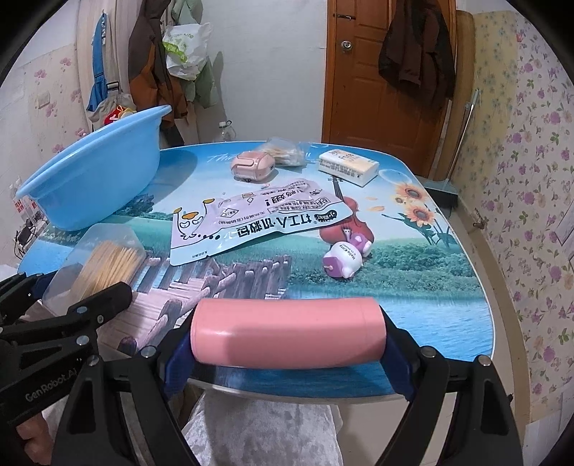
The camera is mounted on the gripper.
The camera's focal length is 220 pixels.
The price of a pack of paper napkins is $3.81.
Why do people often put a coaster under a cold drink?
A coaster keeps the moisture that forms on the glass from marking the table.
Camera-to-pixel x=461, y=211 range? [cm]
Around 107.9 cm.
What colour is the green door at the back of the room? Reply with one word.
Brown
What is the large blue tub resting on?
The large blue tub is resting on the table, at its left side.
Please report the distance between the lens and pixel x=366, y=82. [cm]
Close to 108.1 cm.
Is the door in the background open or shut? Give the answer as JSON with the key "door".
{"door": "shut"}
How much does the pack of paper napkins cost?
The pack of paper napkins costs $3.81.
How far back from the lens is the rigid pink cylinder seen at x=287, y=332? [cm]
I'd say 8.8 cm.
